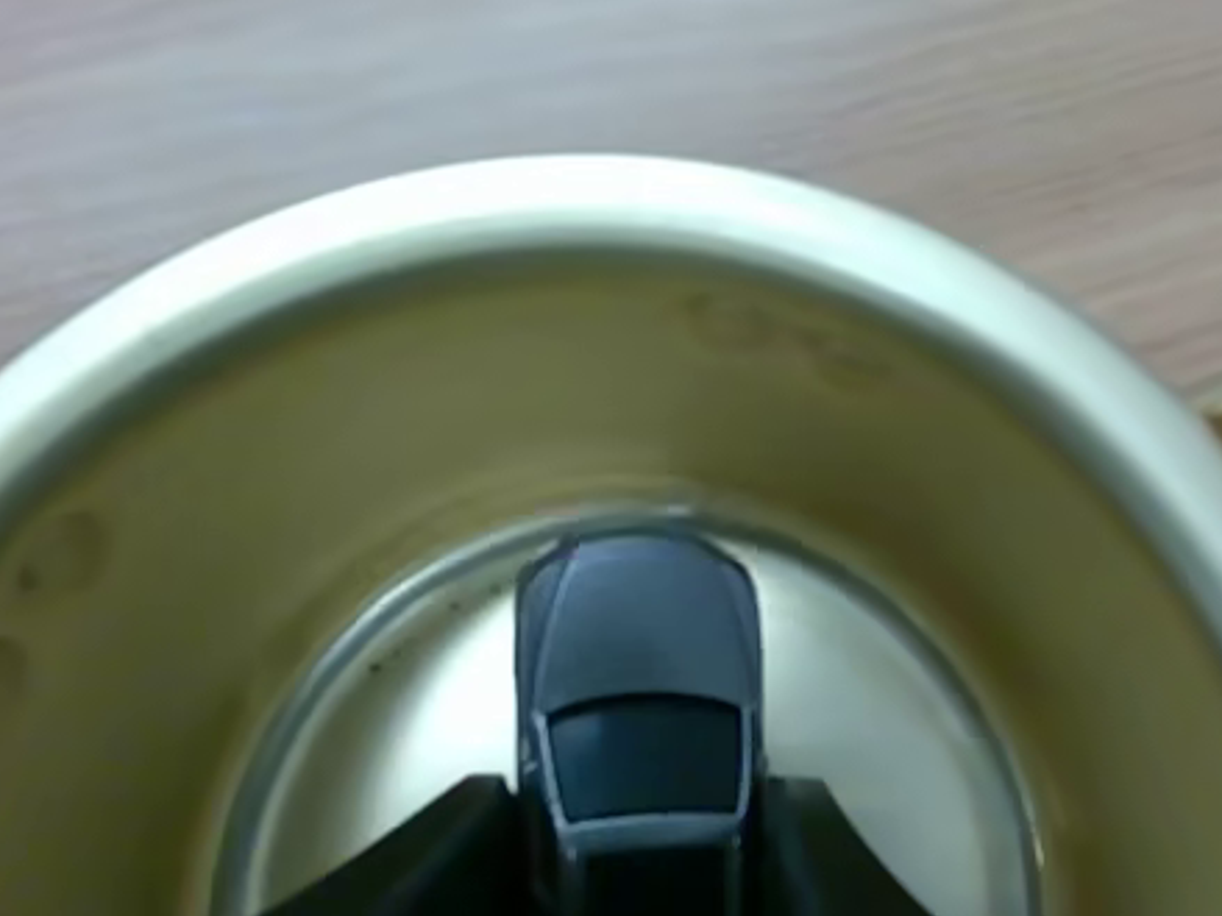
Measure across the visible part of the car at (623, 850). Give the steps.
Actual size ≈ 2.2 cm
Edges: (531, 850), (756, 851)
Apparent size = sqrt((756 - 531)^2 + (851 - 850)^2) = 225 px
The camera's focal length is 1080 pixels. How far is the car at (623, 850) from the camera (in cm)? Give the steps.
Depth = focal length * actual size / apparent size = 1080 * 2.2 / 225 = 10.6 cm
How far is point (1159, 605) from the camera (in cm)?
11.3
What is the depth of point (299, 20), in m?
0.211
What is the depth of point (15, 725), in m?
0.122
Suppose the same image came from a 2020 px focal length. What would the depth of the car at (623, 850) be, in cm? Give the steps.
Depth = focal length * actual size / apparent size = 2020 * 2.2 / 225 = 19.8 cm
